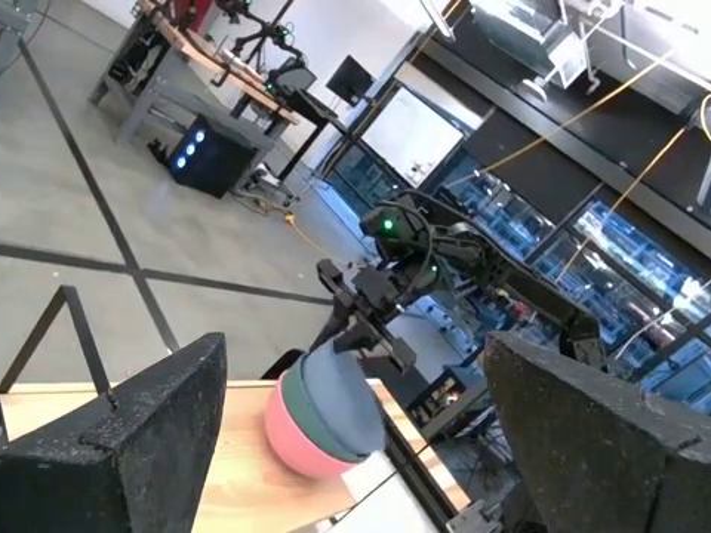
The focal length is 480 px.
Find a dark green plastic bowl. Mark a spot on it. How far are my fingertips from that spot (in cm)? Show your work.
Where the fingertips would meet: pixel (358, 354), depth ≈ 11.0 cm
Dark green plastic bowl: pixel (299, 393), depth ≈ 56.3 cm
Ahead = object depth − fingertip depth = 56.3 − 11.0 = 45.3 cm
Right of the fingertips ≈ -2.7 cm
Down from the fingertips ≈ 12.4 cm
Total distance = √(ahead² + right² + down²) = √(45.3² + (-2.7)² + 12.4²) = 47.0 cm
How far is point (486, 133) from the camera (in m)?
4.486
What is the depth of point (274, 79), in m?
3.455
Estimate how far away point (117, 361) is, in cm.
177.3
